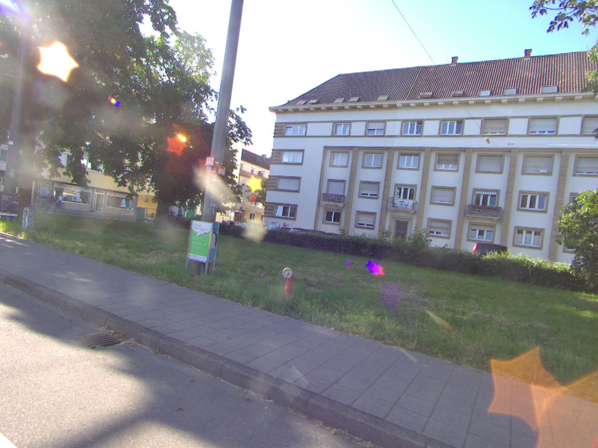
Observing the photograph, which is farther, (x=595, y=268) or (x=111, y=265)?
(x=595, y=268)

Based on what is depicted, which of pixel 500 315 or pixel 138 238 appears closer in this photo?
pixel 500 315

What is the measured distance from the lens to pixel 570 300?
42.2ft

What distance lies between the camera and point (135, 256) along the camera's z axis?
1004cm

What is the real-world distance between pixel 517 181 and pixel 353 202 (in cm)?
1527

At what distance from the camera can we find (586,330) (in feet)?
23.1

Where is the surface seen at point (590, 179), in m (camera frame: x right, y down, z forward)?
(23.96, -3.52, 30.45)

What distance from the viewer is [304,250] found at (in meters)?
22.4

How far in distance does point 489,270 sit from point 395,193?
19.9 metres

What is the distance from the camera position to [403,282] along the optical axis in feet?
38.9

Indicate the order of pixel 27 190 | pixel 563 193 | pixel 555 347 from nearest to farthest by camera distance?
pixel 555 347 < pixel 27 190 < pixel 563 193

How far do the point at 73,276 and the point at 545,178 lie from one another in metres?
36.1

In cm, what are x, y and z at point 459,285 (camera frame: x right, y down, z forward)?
(576, 211, 1322)

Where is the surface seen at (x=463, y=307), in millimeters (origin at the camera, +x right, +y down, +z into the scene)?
(3674, 1813, 8217)

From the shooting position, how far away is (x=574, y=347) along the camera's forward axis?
583 centimetres

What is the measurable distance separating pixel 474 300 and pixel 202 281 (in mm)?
7099

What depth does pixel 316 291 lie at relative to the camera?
341 inches

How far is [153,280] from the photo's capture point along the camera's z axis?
7225mm

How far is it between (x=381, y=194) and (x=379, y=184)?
100 centimetres

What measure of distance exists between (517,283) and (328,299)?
14.4 metres

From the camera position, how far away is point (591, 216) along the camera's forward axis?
439 inches

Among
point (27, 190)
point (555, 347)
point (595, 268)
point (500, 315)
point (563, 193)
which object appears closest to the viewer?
point (555, 347)

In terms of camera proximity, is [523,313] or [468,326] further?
[523,313]
